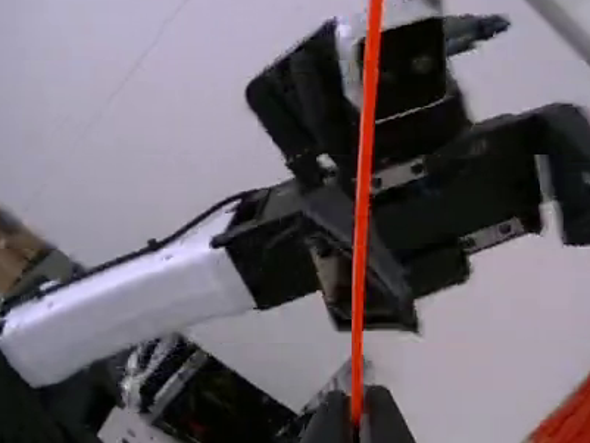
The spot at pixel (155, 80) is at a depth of 873 mm.
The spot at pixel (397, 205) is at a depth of 275 mm.
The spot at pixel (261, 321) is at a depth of 984 mm.
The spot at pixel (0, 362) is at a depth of 409 mm.
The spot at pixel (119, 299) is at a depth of 394 mm.
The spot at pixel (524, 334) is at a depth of 711 mm.
